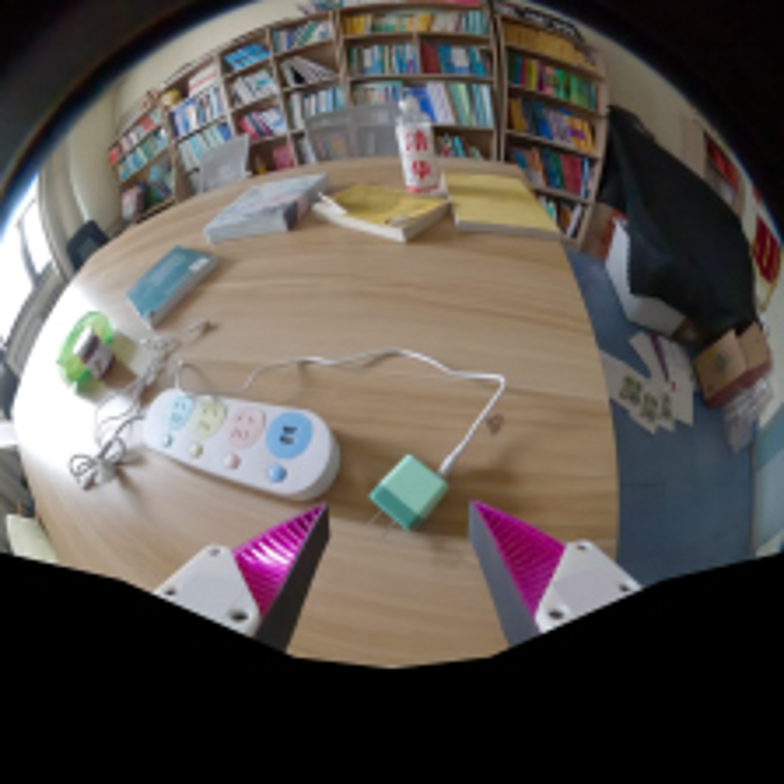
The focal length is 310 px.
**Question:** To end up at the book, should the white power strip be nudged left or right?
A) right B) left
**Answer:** A

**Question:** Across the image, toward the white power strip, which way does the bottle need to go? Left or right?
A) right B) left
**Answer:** B

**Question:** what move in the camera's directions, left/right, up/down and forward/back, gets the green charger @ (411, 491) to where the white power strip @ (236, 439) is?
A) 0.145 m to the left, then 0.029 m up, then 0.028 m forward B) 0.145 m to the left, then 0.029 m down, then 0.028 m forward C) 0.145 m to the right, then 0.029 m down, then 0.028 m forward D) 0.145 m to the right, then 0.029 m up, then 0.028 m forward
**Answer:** A

